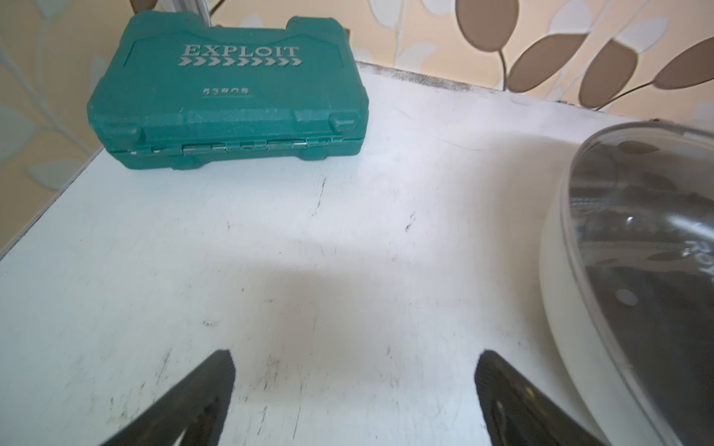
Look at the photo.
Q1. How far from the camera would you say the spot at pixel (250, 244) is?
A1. 218 mm.

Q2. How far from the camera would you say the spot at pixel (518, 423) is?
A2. 73 mm.

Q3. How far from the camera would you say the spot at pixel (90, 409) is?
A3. 153 mm.

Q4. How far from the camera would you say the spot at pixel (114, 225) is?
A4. 212 mm.

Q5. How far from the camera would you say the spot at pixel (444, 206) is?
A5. 265 mm.

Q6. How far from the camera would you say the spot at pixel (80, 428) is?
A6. 148 mm.

